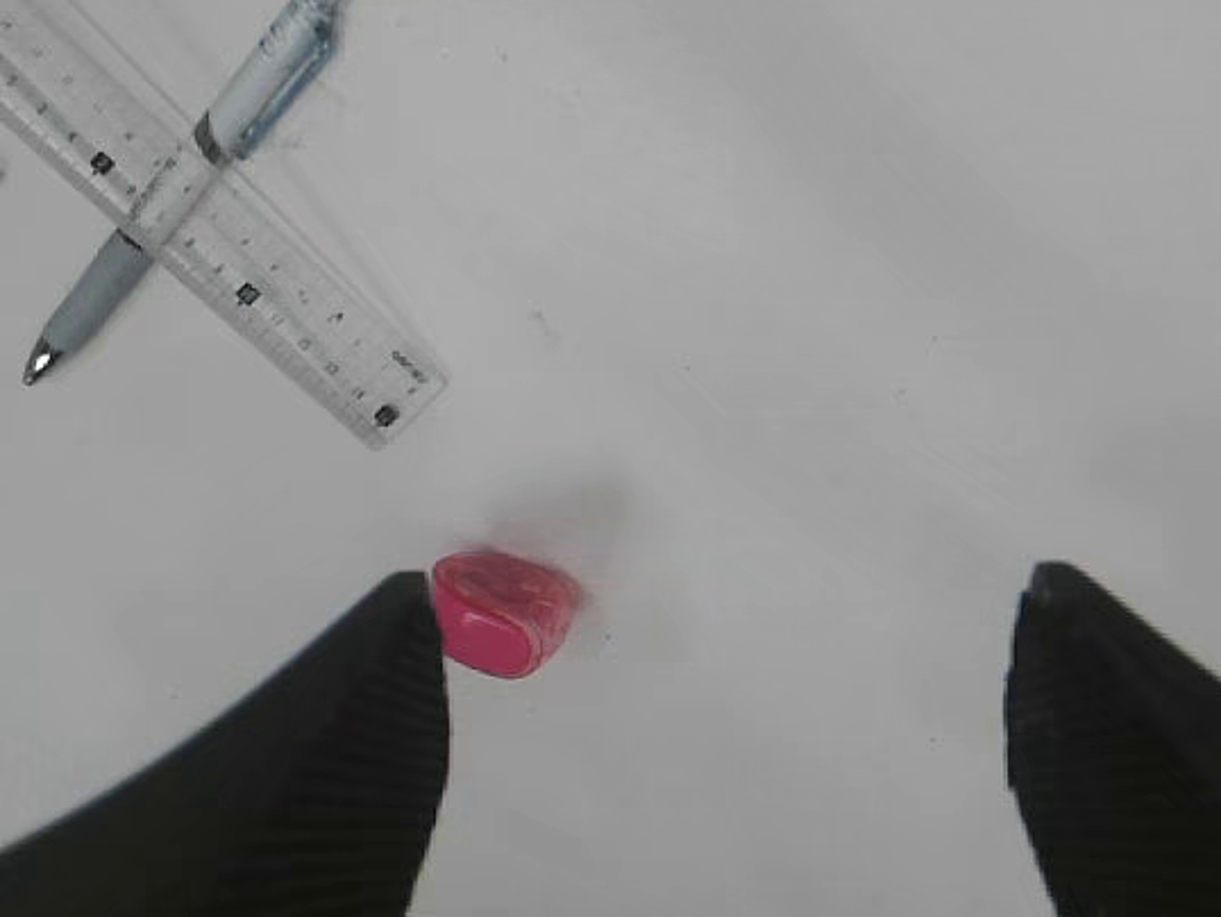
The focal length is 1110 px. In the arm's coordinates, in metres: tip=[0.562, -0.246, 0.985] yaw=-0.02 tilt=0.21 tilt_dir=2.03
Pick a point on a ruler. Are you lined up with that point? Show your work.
Ruler: at (148, 180)
Spot straight below the gripper: (773, 291)
Offset right in the image ≈ -0.170 m
Offset up in the image ≈ 0.030 m
Image right, in the arm's axes = (cos(yaw), sin(yaw)) = (cos(-0.02), sin(-0.02)) = (1.000, -0.020)
Image up, in the arm's axes = (-sin(yaw), cos(yaw)) = (0.020, 1.000)
Move = offset right · image right + offset up · image up = -0.170 · (1.000, -0.020) + 0.030 · (0.020, 1.000) = (-0.169, 0.033) m
Target = tip + move = (0.562, -0.246) + (-0.169, 0.033) = (0.393, -0.213) m
Distance to move = √((-0.169)² + 0.033²) = 0.172 m
Lined up (within 0.02 m)? 0.172 ≥ 0.02, so no
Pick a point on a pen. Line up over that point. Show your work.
Pen: at (296, 46)
Spot straight below the gripper: (773, 291)
Offset right in the image ≈ -0.128 m
Offset up in the image ≈ 0.064 m
Image right, in the arm's axes = (cos(yaw), sin(yaw)) = (cos(-0.02), sin(-0.02)) = (1.000, -0.020)
Image up, in the arm's axes = (-sin(yaw), cos(yaw)) = (0.020, 1.000)
Move = offset right · image right + offset up · image up = -0.128 · (1.000, -0.020) + 0.064 · (0.020, 1.000) = (-0.127, 0.067) m
Target = tip + move = (0.562, -0.246) + (-0.127, 0.067) = (0.435, -0.179) m
Distance to move = √((-0.127)² + 0.067²) = 0.144 m
Lined up before the move (within 0.02 m)? 0.144 ≥ 0.02, so no
